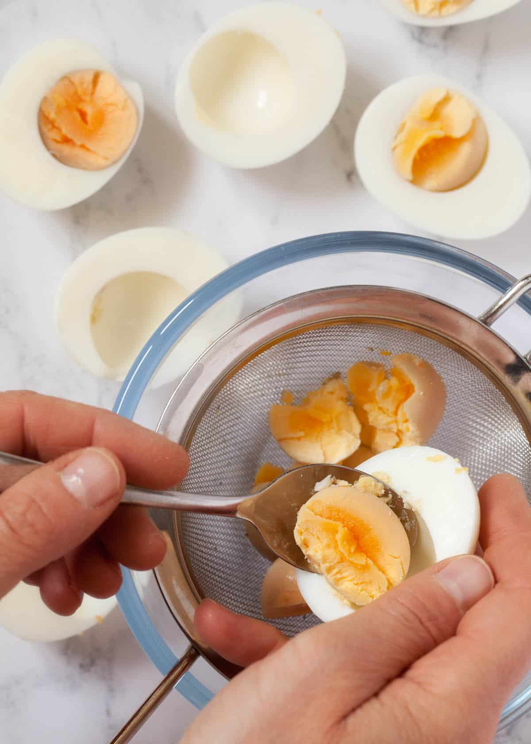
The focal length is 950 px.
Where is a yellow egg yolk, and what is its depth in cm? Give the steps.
Pixel: (353, 542)
Opposite edges: (313, 496), (392, 585)
Size in pixels = √((392 - 313)² + (585 - 496)²) = 119 px
Physical size ≈ 3.1 cm
Depth = focal length · physical size / size in pixels = 950 · 3.1 / 119 = 24.7 cm
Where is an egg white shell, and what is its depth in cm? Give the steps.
Pixel: (135, 259)
Opposite edges: (54, 312), (237, 293)
Size in pixels = √((237 - 54)² + (312 - 293)²) = 184 px
Physical size ≈ 5.8 cm
Depth = focal length · physical size / size in pixels = 950 · 5.8 / 184 = 29.9 cm
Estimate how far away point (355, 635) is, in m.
0.209
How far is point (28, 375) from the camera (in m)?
0.315
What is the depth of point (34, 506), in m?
0.209
